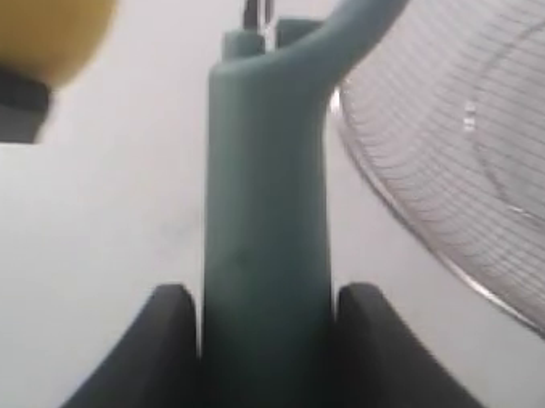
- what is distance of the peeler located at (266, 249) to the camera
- 10.8 centimetres
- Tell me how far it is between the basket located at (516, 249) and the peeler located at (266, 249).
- 24.4 centimetres
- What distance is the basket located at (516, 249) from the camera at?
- 32.9 centimetres
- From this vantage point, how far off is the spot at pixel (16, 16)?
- 16.4 centimetres
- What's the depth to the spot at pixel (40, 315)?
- 40.4 centimetres
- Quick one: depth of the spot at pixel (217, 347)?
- 10.7 centimetres
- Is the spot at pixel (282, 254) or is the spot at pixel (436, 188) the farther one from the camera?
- the spot at pixel (436, 188)
